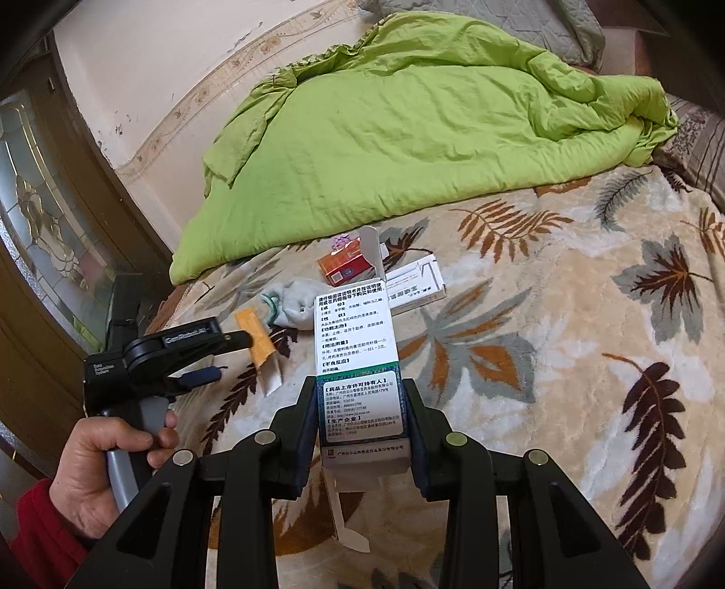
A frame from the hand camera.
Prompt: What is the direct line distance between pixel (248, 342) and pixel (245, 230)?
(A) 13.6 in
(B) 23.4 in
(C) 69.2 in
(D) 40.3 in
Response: A

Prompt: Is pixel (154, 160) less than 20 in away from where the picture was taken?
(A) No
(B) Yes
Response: A

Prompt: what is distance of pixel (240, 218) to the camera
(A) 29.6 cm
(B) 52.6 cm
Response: B

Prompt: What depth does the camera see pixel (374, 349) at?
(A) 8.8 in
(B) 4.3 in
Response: B

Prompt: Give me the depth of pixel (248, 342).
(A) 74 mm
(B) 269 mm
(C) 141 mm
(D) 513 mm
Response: B

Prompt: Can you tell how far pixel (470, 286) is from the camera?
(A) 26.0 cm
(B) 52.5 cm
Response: A

